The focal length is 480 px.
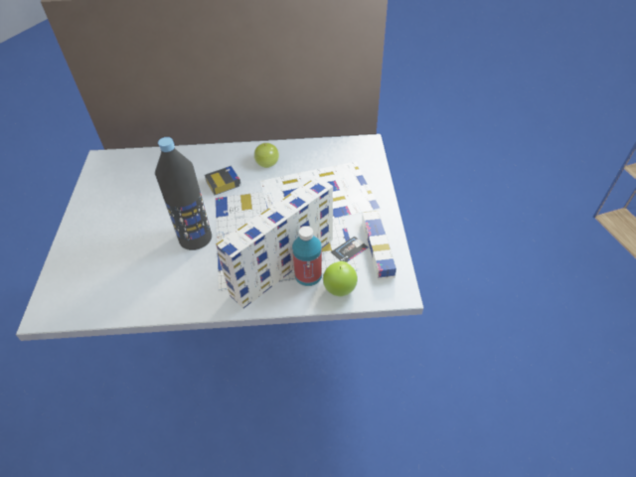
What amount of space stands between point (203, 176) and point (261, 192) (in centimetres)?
19.6

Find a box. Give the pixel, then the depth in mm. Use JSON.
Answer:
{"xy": [273, 239], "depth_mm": 1063}

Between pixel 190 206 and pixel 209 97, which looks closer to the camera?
pixel 190 206

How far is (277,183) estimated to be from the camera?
1414 mm

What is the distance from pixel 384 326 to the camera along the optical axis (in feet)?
6.47

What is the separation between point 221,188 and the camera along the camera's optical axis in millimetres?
1380

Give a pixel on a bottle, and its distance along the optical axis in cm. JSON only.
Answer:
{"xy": [307, 257], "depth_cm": 108.5}

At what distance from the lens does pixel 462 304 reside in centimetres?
203.6

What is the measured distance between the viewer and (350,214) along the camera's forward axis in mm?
1324

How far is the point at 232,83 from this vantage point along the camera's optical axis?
60.10 inches

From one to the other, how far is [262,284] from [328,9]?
0.81 m

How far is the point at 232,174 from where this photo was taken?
140.6cm

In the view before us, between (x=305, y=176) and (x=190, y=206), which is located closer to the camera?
(x=190, y=206)

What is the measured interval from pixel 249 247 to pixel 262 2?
75.4 cm

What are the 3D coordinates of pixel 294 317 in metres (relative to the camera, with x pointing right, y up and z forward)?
(-0.054, -0.182, 1.114)

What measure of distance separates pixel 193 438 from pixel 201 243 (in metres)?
0.83

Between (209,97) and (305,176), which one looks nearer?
(305,176)

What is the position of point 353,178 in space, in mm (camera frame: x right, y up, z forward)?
(103, 176, 1422)

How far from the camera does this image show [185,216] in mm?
1157
